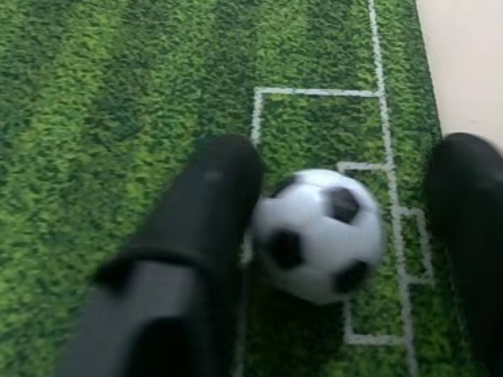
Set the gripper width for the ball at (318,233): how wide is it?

Probably around 2.4 cm.

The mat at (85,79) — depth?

Looks like 12.9 cm.

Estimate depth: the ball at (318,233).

About 8.7 cm from the camera.

